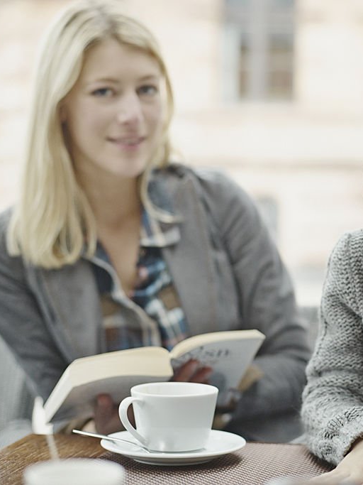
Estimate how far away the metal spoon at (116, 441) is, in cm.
187.8
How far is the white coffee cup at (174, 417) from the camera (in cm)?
185.0
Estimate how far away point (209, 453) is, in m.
1.857
